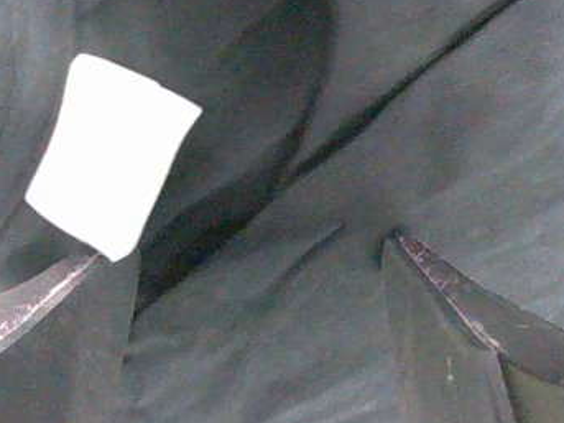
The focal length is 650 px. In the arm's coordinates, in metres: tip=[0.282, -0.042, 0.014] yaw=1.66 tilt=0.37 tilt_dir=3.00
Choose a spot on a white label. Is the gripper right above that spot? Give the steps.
White label: at (110, 157)
Going straight down, the gripper lands at: (256, 246)
Gap right in the picture ≈ -0.029 m
Gap up in the picture ≈ 0.027 m
Picture right, in the arm's axes = (cos(yaw), sin(yaw)) = (cos(1.66), sin(1.66)) = (-0.089, 0.996)
Picture up, in the arm's axes = (-sin(yaw), cos(yaw)) = (-0.996, -0.089)
Move = gap right * picture right + gap up * picture up = -0.029 * (-0.089, 0.996) + 0.027 * (-0.996, -0.089) = (-0.024, -0.031) m
New position = tip + move = (0.282, -0.042) + (-0.024, -0.031) = (0.258, -0.073) m
Length of the move = sqrt((-0.024)^2 + (-0.031)^2) = 0.039 m
Lined up (within 0.02 m)? 0.039 >= 0.02, so no
